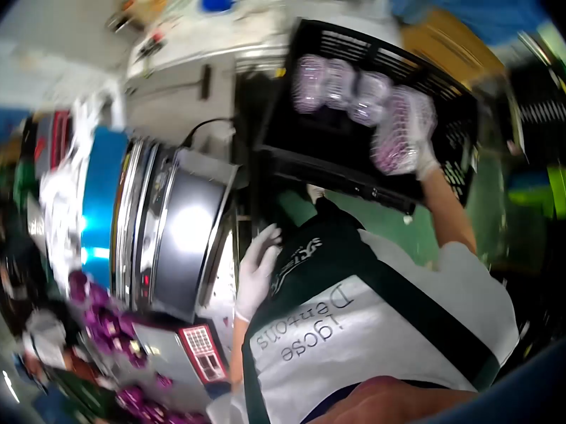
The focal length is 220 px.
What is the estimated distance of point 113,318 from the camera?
2.227 feet

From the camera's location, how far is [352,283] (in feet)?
0.760

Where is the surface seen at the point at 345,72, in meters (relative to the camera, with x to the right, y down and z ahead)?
(0.191, -0.417, 0.534)

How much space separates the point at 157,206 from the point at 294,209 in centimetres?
88.1

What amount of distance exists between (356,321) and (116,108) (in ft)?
2.723

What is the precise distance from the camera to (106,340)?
2.010 feet

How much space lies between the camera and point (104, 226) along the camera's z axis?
0.429 metres

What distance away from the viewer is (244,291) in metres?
0.352

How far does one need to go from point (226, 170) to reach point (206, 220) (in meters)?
0.127

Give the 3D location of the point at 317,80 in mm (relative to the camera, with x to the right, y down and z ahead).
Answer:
(105, -386, 548)

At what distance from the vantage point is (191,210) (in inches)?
19.10

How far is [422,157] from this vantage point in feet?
1.214

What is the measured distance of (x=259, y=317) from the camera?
0.294 m

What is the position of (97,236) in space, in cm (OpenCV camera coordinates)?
(-52.1, 7.0, 44.2)

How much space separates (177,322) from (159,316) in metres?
0.077

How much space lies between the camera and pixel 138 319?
65.4 centimetres
